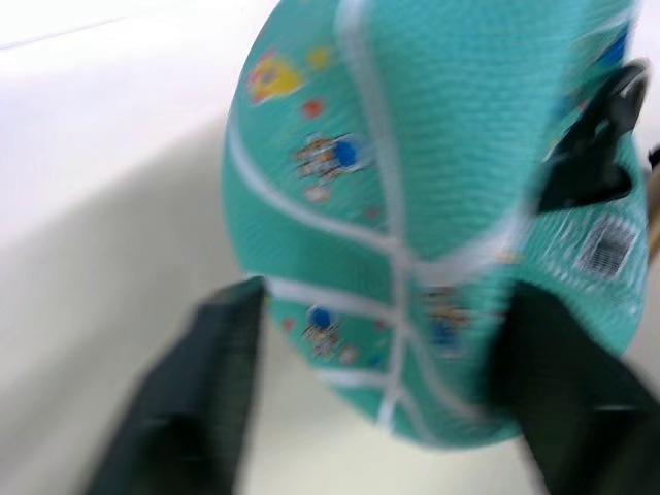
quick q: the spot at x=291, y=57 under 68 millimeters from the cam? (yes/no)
No.
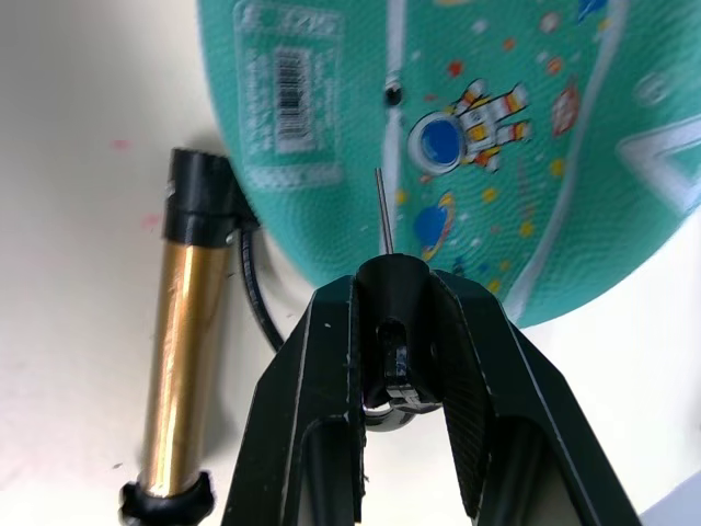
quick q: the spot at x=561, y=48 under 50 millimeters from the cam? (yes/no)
No.
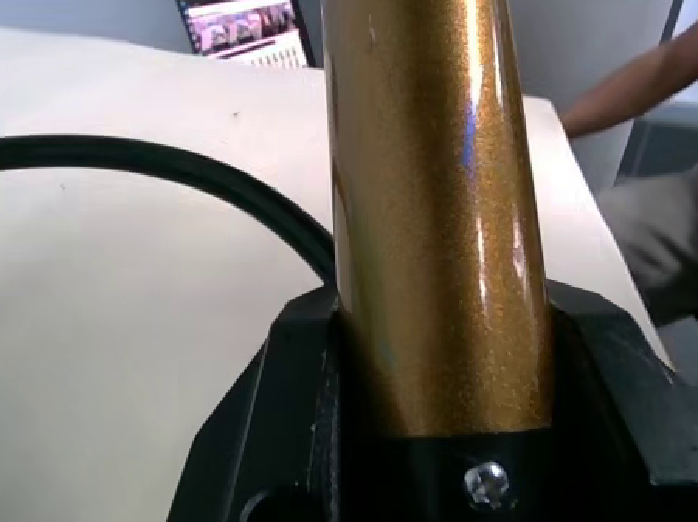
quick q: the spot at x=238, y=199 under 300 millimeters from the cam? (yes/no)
Yes.
